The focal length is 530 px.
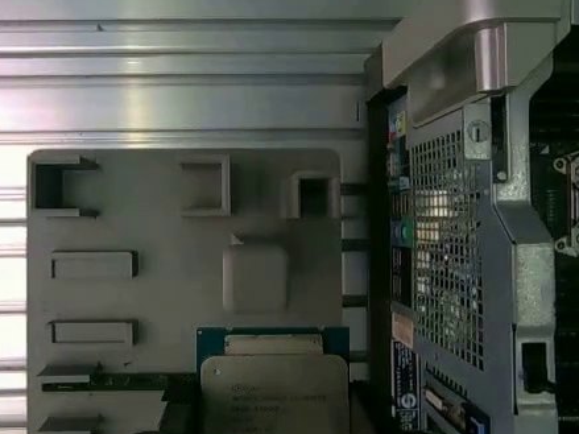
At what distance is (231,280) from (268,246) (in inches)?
0.86

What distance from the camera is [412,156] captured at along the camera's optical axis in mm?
322

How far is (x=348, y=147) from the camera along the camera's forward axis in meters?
0.38

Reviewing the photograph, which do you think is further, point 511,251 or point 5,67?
point 5,67

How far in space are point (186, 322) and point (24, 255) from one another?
12.3cm

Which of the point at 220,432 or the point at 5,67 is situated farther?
the point at 5,67

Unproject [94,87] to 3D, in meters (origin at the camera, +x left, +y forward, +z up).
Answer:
(0.138, 0.355, 0.091)

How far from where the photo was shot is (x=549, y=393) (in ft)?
0.71

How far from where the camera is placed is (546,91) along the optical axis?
375mm

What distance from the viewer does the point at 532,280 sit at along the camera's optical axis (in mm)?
214

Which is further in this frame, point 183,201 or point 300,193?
point 183,201

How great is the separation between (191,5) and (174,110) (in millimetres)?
76

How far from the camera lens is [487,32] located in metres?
0.22

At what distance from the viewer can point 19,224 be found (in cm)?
34.9

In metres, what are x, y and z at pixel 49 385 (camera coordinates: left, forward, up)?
(0.154, 0.324, -0.108)

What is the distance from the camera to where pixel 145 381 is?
0.35 meters

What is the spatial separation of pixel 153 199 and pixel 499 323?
8.99 inches
